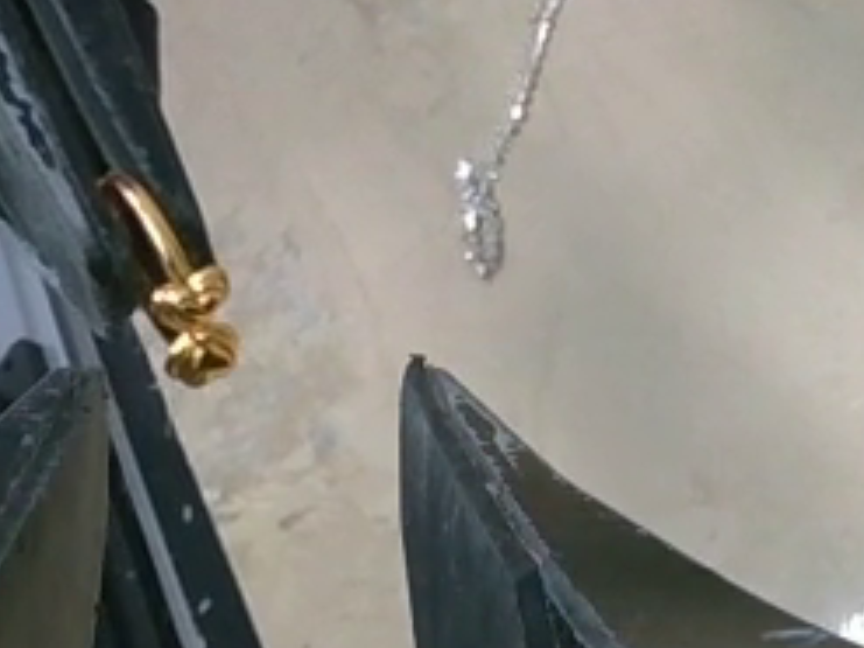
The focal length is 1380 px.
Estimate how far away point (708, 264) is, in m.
0.351
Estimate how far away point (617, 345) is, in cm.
36.4
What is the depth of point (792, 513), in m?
0.307
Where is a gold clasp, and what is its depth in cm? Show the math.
Pixel: (187, 292)
Edge pixels: (153, 198), (217, 376)
Span in pixels = sqrt((217 - 153)^2 + (376 - 198)^2) = 189 px
Real span ≈ 2.0 cm
Distance = focal length * real span / span in pixels = 1380 * 2.0 / 189 = 14.6 cm
